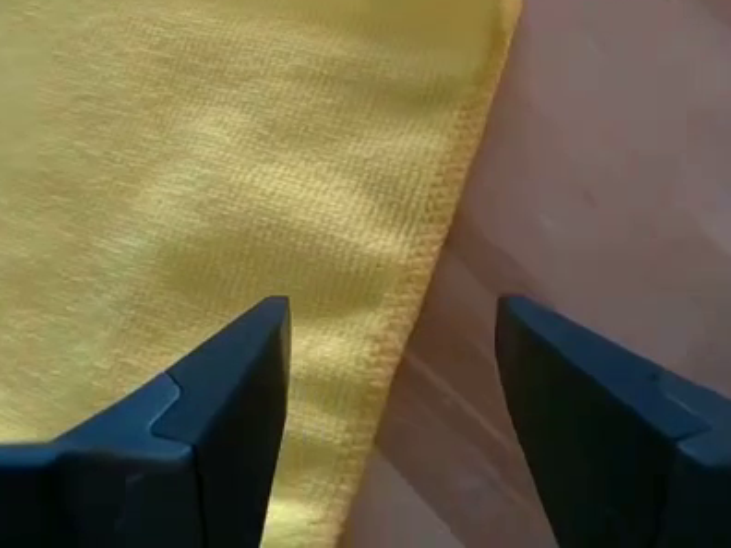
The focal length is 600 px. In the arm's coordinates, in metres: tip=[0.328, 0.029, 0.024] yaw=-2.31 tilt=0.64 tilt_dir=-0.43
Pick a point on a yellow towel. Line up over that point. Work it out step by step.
Yellow towel: at (117, 95)
Where the gripper would land: (416, 330)
Error right in the image ≈ -0.083 m
Error up in the image ≈ 0.067 m
Image right, in the arm's axes = (cos(yaw), sin(yaw)) = (cos(-2.31), sin(-2.31)) = (-0.674, -0.739)
Image up, in the arm's axes = (-sin(yaw), cos(yaw)) = (0.739, -0.674)
Move = error right × image right + error up × image up = -0.083 × (-0.674, -0.739) + 0.067 × (0.739, -0.674) = (0.105, 0.016) m
Goal = tip + move = (0.328, 0.029) + (0.105, 0.016) = (0.433, 0.045) m
Length of the move = √(0.105² + 0.016²) = 0.106 m
Already lined up (within 0.02 m)? 0.106 ≥ 0.02, so no
